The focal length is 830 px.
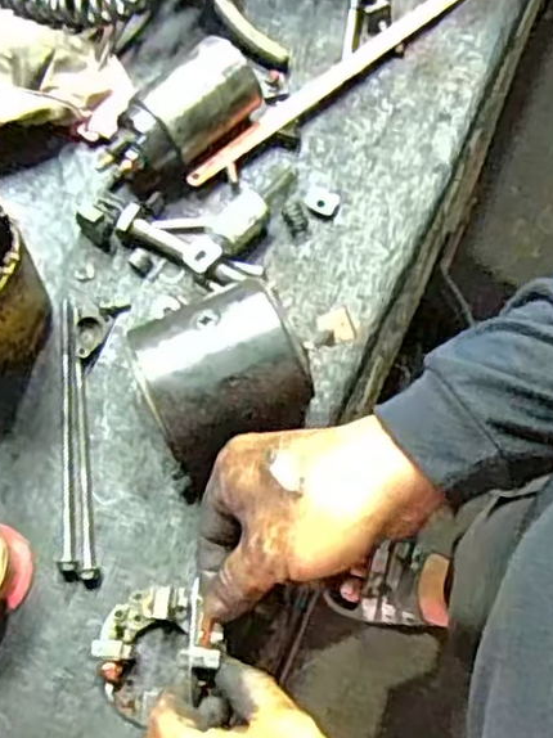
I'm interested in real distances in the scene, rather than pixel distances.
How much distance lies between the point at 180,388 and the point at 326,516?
0.105 metres

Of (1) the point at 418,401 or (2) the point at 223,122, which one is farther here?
(2) the point at 223,122

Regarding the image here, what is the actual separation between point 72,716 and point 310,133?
1.257ft

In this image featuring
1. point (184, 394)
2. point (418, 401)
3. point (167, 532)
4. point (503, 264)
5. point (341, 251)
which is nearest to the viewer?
point (418, 401)

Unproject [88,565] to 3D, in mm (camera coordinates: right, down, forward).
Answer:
(-105, 109, 469)

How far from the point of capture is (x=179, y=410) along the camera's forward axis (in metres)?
0.429

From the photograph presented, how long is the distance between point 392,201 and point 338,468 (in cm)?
23.4

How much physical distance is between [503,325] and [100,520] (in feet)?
0.838

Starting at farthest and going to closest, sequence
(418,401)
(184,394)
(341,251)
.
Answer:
1. (341,251)
2. (184,394)
3. (418,401)

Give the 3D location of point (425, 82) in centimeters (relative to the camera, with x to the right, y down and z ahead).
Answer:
(10.3, -19.9, 56.8)

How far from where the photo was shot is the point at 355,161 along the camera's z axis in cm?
55.3

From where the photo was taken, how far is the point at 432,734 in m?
1.096

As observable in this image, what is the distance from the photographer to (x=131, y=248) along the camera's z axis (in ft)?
1.716

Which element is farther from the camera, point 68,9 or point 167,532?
point 68,9

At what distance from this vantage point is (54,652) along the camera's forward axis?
1.506ft

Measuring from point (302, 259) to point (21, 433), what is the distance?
0.672ft

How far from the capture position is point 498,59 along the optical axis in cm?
57.5

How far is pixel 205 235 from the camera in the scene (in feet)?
1.705

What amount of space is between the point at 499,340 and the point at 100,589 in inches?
10.27

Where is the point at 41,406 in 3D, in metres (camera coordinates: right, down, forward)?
(-0.142, 0.023, 0.503)

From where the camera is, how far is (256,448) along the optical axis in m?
0.400

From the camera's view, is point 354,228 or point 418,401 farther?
point 354,228

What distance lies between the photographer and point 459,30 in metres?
0.578
